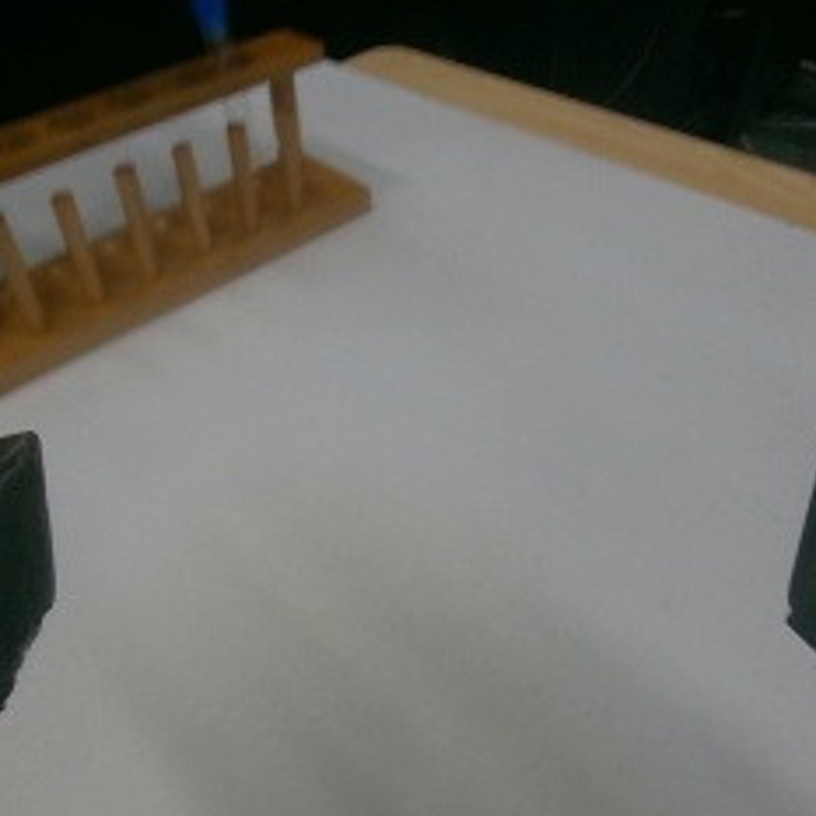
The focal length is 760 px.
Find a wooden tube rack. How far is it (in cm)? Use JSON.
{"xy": [127, 271], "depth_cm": 38.2}
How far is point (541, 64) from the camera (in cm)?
153.1
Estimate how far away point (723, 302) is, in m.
0.356
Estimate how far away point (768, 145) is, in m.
1.680
